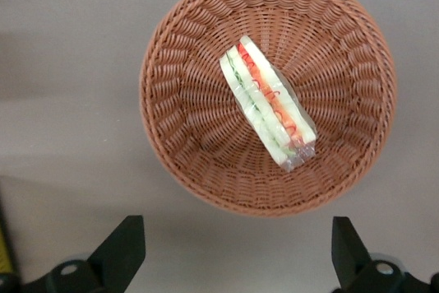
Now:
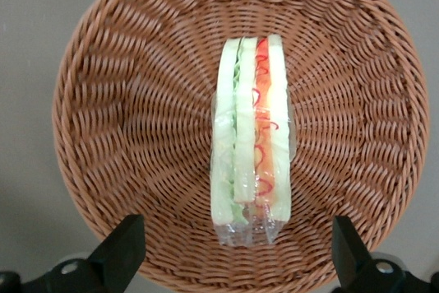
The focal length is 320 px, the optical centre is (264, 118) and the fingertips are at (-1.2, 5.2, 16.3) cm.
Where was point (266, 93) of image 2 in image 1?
[260, 77]
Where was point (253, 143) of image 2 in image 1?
[272, 111]
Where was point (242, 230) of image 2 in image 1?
[294, 159]
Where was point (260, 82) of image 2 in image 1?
[253, 74]
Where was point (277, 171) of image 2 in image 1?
[292, 117]
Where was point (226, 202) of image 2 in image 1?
[277, 150]
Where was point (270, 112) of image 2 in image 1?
[269, 87]
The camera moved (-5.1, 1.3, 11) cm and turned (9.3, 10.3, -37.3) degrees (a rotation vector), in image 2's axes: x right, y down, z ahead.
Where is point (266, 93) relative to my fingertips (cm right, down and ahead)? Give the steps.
Match in image 1: (260, 77)
Lens distortion: small
Corrected for the turn = (260, 77) rotated by (-9.3, -10.3, 37.3) degrees = (215, 113)
Parallax in x = 215 - 266 = -51 px
Pixels from centre = 215 - 264 = -49 px
Depth = (focal length · move right - pixels from centre · move ahead) / parallax = (320 · (-5.1) - (-49) · 11) / (-51) = (-1632 - (-539)) / (-51) = -1093 / (-51) = 21.4 cm
Right of the camera = (x - centre x) · depth / focal length = (266 - 264) · 21.4 / 320 = 0.1 cm
Down from the camera = (y - centre y) · depth / focal length = (93 - 118) · 21.4 / 320 = -1.7 cm
From the fingertips = (right, down, depth) - fingertips = (0.1, -1.7, 21.4) - (-1.2, 5.2, 16.3) = (1.3, -6.9, 5.1) cm
Between the fingers? no
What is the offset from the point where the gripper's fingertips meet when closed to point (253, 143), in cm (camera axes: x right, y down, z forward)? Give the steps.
Match in image 1: (272, 111)
Lens distortion: small
Corrected for the turn = (272, 111) rotated by (-9.3, -10.3, 37.3) degrees = (204, 148)
Parallax in x = 204 - 253 = -49 px
Pixels from centre = 204 - 264 = -60 px
Depth = (focal length · move right - pixels from centre · move ahead) / parallax = (320 · (-5.1) - (-60) · 11) / (-49) = (-1632 - (-660)) / (-49) = -972 / (-49) = 19.8 cm
Right of the camera = (x - centre x) · depth / focal length = (253 - 264) · 19.8 / 320 = -0.7 cm
Down from the camera = (y - centre y) · depth / focal length = (143 - 118) · 19.8 / 320 = 1.5 cm
From the fingertips = (right, down, depth) - fingertips = (-0.7, 1.5, 19.8) - (-1.2, 5.2, 16.3) = (0.5, -3.7, 3.5) cm
Between the fingers? no
